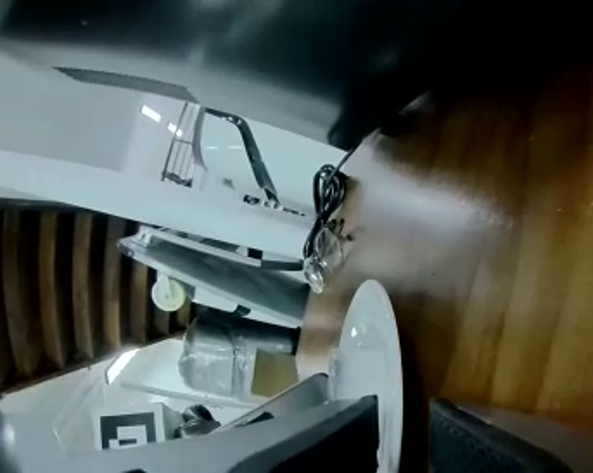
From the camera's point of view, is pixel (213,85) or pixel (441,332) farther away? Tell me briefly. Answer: Pixel (213,85) lies farther out.
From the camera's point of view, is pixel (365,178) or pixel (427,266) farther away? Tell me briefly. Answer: Pixel (365,178) lies farther out.
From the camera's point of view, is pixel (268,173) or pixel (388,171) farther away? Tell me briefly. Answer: Pixel (268,173) lies farther out.
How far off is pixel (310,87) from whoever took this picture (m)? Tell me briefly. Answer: Depth: 0.217 metres.
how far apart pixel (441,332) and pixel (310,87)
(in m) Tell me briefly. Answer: Around 0.216 metres.
